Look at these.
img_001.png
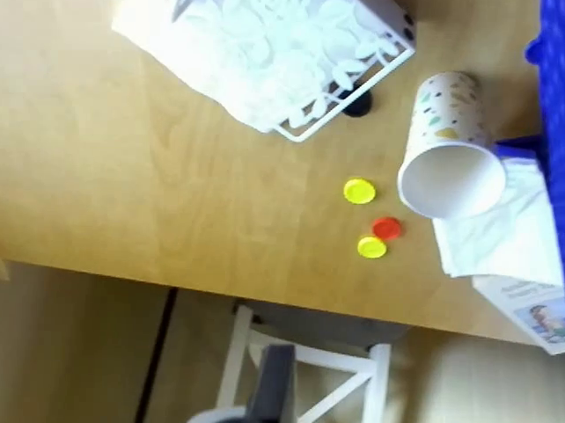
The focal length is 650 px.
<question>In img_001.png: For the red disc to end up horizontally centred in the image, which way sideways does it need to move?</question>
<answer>left</answer>
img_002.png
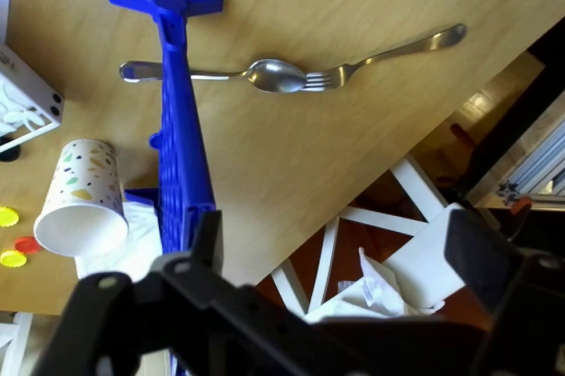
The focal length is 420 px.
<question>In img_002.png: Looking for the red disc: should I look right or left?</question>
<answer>left</answer>
